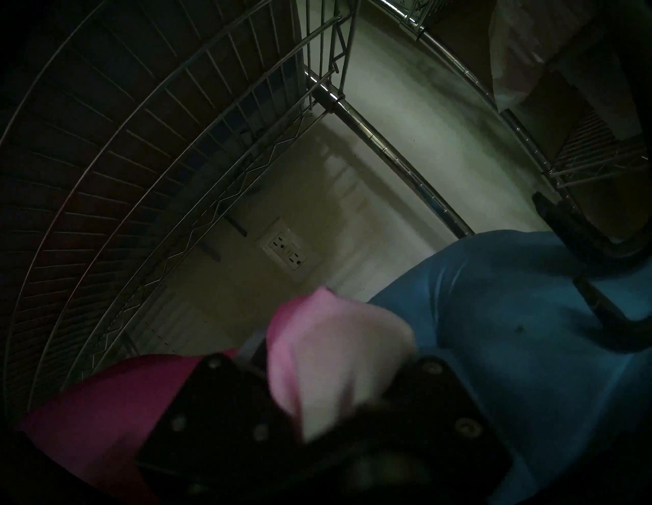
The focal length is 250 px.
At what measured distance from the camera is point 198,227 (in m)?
0.387

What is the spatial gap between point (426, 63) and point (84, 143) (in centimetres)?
60.8

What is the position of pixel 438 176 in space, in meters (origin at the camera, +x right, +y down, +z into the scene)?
(0.233, -0.144, 0.481)

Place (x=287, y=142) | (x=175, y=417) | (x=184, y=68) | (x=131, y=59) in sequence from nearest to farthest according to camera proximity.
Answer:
(x=175, y=417) → (x=131, y=59) → (x=184, y=68) → (x=287, y=142)

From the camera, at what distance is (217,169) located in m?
0.302

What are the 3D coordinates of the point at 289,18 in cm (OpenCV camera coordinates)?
(-2.9, -19.9, 18.5)

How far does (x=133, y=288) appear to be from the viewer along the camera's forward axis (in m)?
0.355

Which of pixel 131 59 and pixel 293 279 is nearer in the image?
pixel 131 59

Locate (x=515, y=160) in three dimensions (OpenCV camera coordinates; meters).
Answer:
(0.423, -0.191, 0.483)

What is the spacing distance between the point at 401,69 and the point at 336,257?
0.414 metres

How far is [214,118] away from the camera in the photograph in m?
0.222

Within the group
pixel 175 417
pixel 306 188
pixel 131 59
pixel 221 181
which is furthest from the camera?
pixel 306 188

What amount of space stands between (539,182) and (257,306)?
2.189 feet

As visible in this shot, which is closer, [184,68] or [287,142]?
[184,68]

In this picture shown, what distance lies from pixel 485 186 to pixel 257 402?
577mm

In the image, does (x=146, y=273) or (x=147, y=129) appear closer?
(x=147, y=129)

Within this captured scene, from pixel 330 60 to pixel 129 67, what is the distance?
270 mm

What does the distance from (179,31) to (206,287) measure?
431 mm

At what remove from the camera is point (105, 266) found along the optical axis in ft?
0.829

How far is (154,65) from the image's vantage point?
0.424 feet

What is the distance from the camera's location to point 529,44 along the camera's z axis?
21.7cm

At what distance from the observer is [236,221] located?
0.459 meters

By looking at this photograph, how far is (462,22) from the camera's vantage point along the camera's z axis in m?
0.425
